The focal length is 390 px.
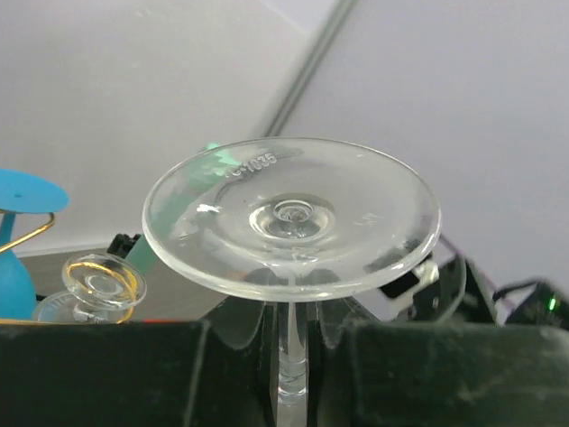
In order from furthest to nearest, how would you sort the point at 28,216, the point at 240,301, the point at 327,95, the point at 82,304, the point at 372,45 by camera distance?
the point at 327,95 > the point at 372,45 > the point at 28,216 > the point at 82,304 > the point at 240,301

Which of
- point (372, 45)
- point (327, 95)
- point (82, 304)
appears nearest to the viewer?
point (82, 304)

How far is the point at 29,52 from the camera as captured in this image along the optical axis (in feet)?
1.745

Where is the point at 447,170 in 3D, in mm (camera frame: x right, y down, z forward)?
(342, -90, 802)

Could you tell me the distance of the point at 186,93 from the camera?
2.490ft

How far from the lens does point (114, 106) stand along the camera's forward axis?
67.1 cm

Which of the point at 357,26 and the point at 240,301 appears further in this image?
the point at 357,26

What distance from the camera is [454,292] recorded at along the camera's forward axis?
265mm

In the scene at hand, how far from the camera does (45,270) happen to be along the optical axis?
699 millimetres

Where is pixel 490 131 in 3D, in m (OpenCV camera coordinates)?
(0.409, -0.163, 0.757)

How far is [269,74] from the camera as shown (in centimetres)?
89.6

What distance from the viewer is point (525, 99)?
723 millimetres

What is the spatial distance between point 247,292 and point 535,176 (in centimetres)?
79.0

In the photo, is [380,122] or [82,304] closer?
[82,304]

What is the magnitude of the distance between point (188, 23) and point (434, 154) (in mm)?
544

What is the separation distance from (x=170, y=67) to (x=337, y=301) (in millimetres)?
701

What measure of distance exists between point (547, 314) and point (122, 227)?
0.799 m

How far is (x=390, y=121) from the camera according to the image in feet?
2.835

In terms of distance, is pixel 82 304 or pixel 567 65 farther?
pixel 567 65

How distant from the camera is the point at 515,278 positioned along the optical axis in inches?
29.17

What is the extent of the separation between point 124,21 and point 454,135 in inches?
25.22

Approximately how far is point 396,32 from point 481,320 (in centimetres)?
76.1

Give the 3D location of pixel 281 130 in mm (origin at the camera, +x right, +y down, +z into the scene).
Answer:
(-6, -217, 1020)
